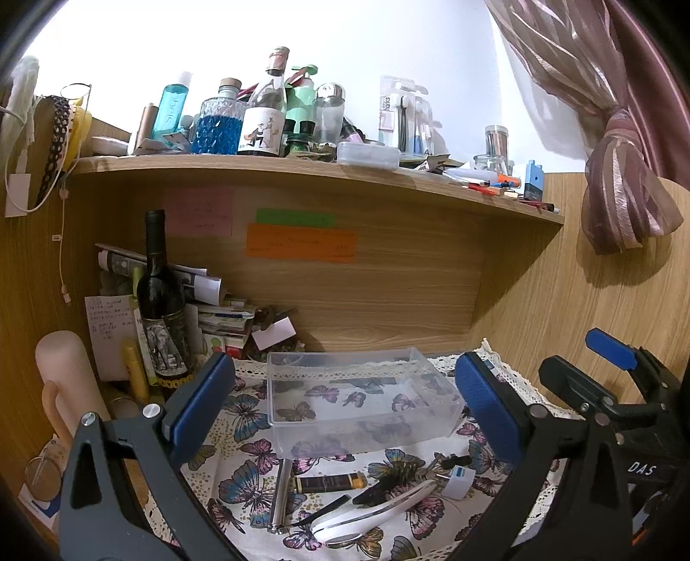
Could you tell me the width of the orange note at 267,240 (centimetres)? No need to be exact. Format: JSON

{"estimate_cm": 6}

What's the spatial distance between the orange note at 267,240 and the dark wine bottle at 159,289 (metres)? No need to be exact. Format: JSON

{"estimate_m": 0.23}

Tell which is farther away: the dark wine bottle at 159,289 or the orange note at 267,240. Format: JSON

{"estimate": "orange note"}

